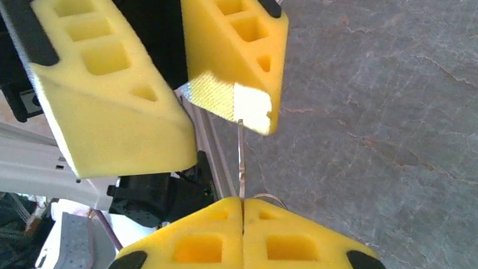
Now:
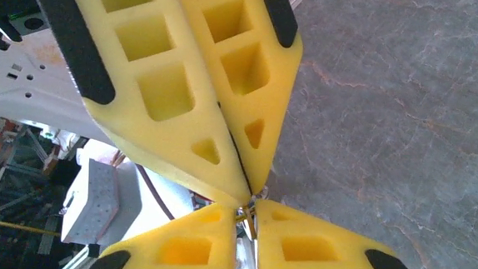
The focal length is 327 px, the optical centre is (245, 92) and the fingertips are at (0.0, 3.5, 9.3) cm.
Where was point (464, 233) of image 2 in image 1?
[404, 245]
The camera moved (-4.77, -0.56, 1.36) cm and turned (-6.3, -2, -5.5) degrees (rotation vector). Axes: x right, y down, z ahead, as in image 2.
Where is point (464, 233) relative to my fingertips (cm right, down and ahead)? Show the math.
In image 1: (404, 245)
Lens distortion: small
Corrected for the turn = (404, 245) rotated by (6.3, 2, 5.5) degrees = (397, 220)
Disparity in x = 397 − 464 = -67 px
Pixels from centre = 397 − 245 = 152 px
Depth = (focal length × move right − pixels from centre × move ahead) ÷ disparity = (327 × (-4.77) − 152 × 1.36) ÷ (-67) = (-1559.79 − 206.72) ÷ (-67) = -1766.51 ÷ (-67) = 26.4 cm
Right of the camera ≈ 17.9 cm
Down from the camera ≈ 11.6 cm
From the fingertips = (right, down, depth) − fingertips = (17.9, 11.6, 26.4) − (0.0, 3.5, 9.3) = (17.9, 8.1, 17.1) cm
Between the fingers? no
